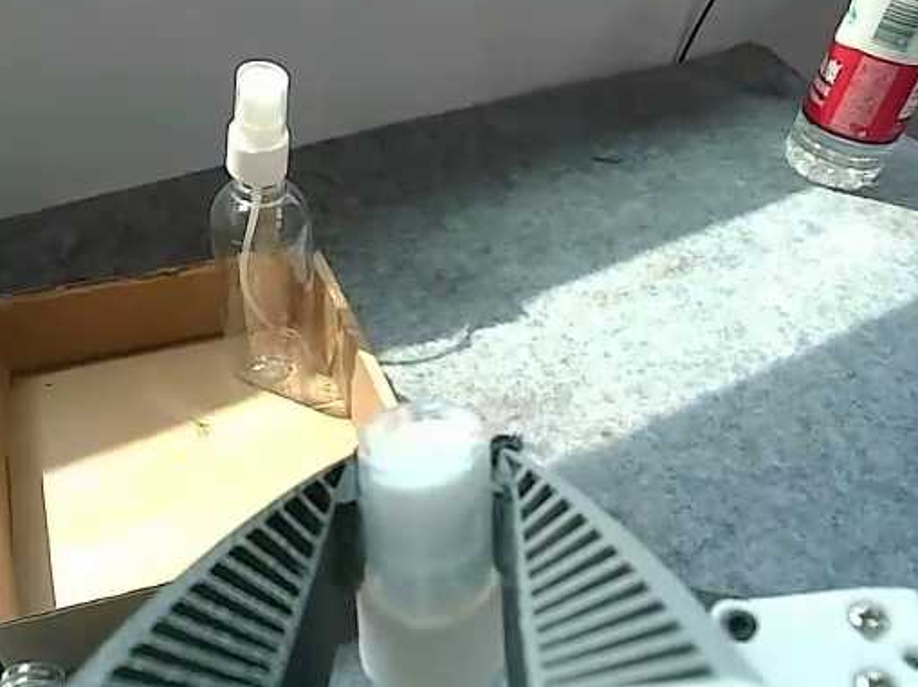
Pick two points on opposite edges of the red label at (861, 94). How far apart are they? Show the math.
Physical size ≈ 5.0 cm
Edges: (849, 137), (873, 56)
Size in pixels = √((873 - 849)² + (137 - 56)²) = 84 px
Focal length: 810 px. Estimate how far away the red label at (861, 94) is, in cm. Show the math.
Depth = focal length × physical size / size in pixels = 810 × 5.0 / 84 = 48.2 cm
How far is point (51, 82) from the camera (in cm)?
41.7
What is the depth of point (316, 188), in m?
0.495
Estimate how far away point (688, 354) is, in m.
0.415
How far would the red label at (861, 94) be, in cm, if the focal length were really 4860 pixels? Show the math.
Depth = focal length × physical size / size in pixels = 4860 × 5.0 / 84 = 289.3 cm
